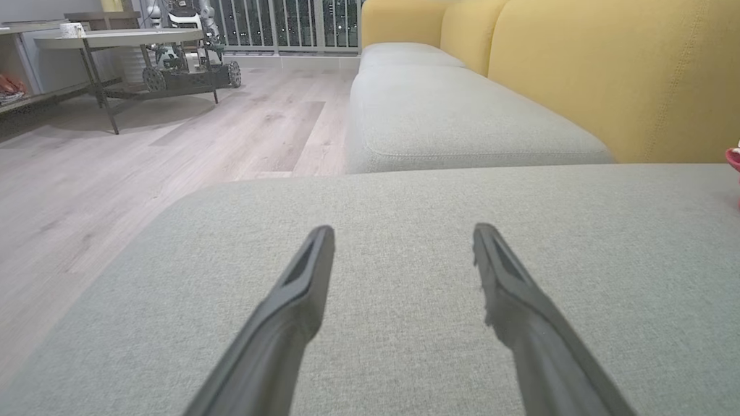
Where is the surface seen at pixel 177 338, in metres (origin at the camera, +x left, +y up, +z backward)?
(0.138, -0.094, -0.264)

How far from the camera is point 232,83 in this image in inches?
114.25

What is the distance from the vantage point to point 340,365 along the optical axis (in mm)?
234

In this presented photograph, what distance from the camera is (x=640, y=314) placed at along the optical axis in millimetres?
251

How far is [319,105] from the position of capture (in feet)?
7.943

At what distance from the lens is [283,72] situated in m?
3.567

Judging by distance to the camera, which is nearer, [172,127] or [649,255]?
[649,255]

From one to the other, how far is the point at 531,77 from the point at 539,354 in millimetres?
1342

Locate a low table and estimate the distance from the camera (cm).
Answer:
[118,37], 179.1 cm

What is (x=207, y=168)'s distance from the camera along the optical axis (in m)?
1.507

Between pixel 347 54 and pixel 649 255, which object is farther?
pixel 347 54

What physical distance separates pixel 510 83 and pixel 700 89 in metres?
0.827

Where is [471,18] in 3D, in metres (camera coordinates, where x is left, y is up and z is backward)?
(-0.565, 1.064, -1.917)

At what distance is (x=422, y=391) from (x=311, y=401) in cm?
6.8

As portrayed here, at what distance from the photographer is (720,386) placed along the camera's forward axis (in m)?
0.203

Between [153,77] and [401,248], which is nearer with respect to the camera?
[401,248]

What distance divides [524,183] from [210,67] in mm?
2862

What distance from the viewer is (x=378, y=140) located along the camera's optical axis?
0.741 metres
